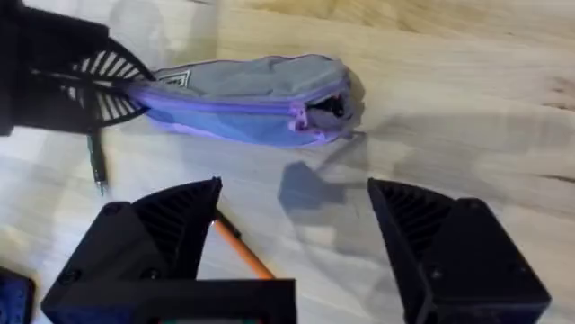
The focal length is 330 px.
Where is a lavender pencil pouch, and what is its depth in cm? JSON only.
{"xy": [270, 100], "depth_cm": 25.3}
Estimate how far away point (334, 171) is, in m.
0.334
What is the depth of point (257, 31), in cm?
34.6
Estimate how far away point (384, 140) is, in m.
0.322
